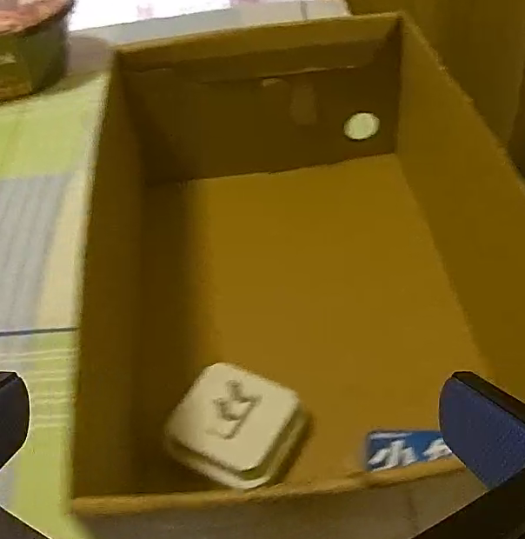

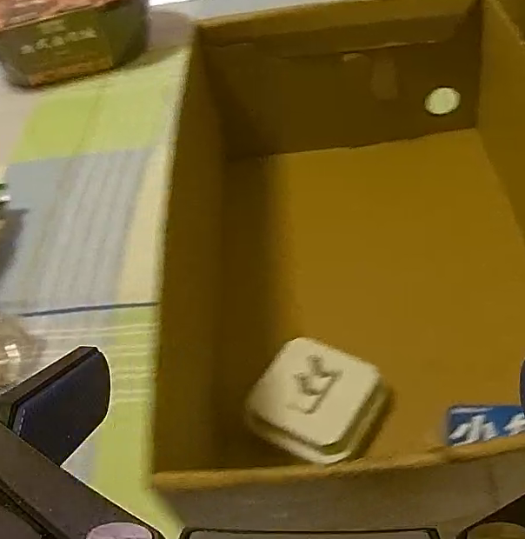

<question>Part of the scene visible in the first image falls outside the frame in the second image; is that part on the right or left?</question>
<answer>Right.</answer>
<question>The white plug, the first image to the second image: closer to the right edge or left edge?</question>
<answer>Right edge.</answer>
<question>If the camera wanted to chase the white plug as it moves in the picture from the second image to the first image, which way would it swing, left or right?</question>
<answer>Left.</answer>
